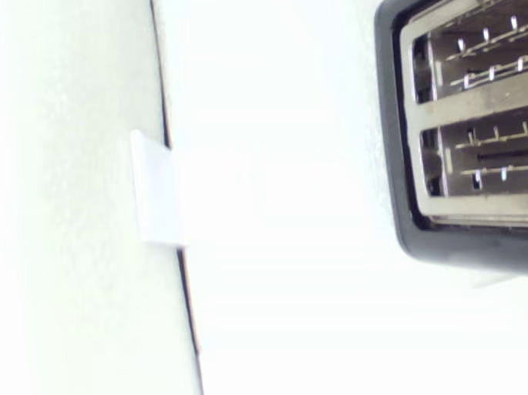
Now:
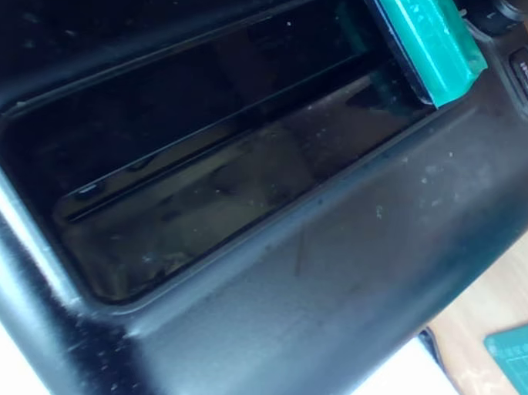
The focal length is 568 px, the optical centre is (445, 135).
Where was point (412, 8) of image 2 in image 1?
out of view
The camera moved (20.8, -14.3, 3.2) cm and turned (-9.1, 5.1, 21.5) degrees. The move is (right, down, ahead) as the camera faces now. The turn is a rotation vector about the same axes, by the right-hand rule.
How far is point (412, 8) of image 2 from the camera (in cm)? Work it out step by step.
Same point in image 1: out of view, so can't triangulate
Depth by eye ≈ 21.9 cm
